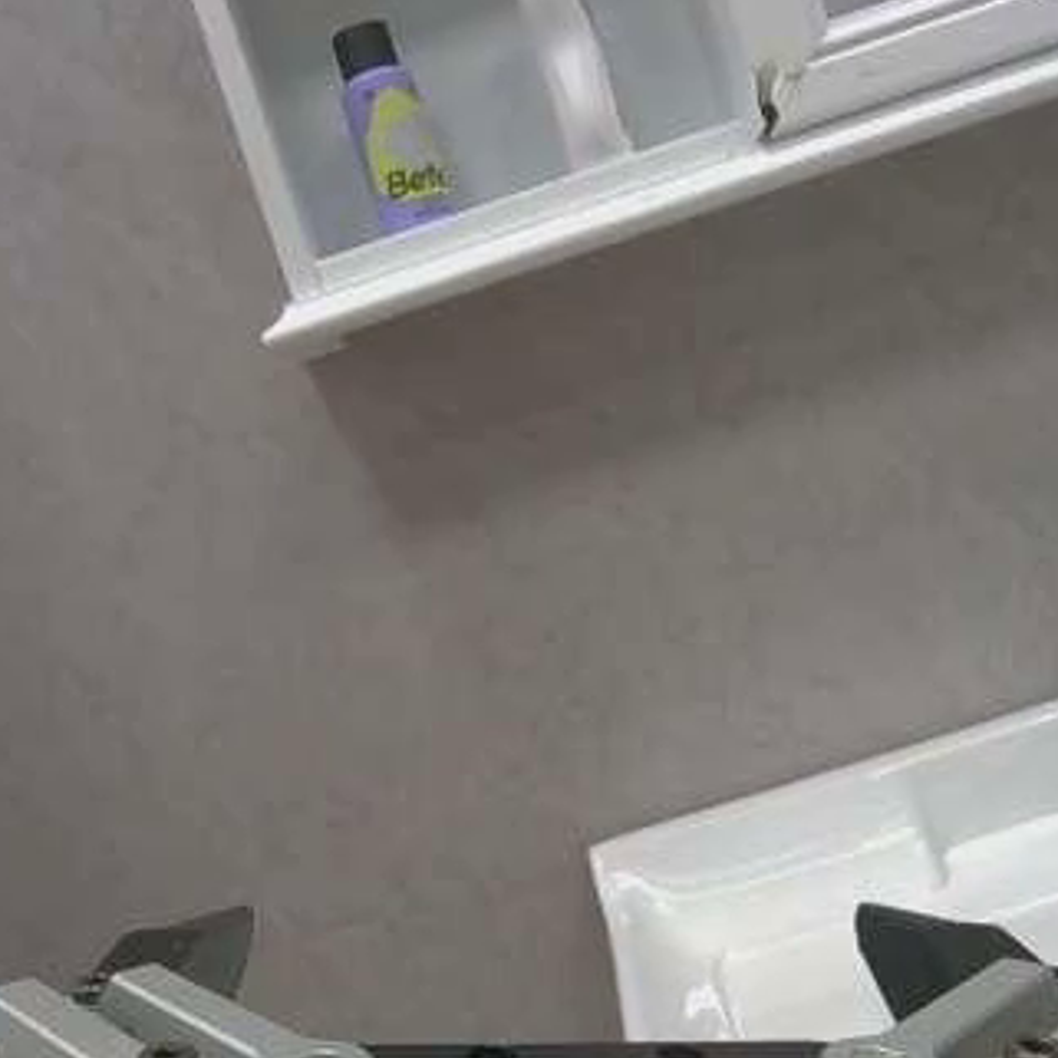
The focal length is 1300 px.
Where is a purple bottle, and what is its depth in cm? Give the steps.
Location: (387, 113)
Endpoints: (363, 25), (423, 221)
Size in pixels = sqrt((423 - 363)^2 + (221 - 25)^2) = 205 px
Physical size ≈ 8.4 cm
Distance from the camera = focal length * physical size / size in pixels = 1300 * 8.4 / 205 = 53.3 cm
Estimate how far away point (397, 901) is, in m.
0.65
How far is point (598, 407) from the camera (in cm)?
61.2
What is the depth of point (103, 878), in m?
0.64
